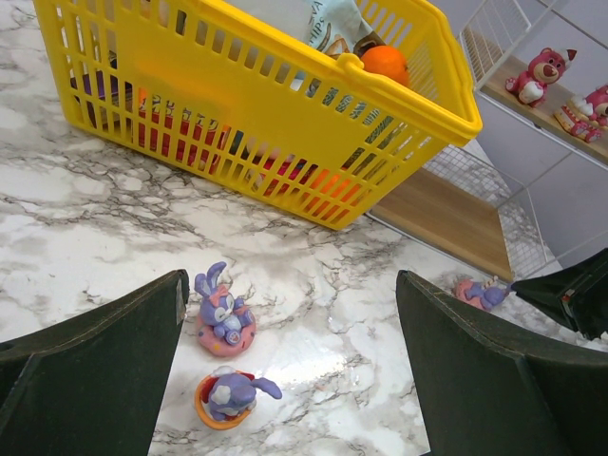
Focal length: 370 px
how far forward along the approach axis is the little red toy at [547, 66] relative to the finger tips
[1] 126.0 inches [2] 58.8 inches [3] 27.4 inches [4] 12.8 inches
[4]
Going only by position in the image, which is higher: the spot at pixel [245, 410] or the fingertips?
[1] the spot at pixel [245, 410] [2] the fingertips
[2]
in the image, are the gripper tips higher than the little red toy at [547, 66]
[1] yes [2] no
[2]
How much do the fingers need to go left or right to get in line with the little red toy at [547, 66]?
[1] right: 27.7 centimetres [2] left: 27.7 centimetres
[1]
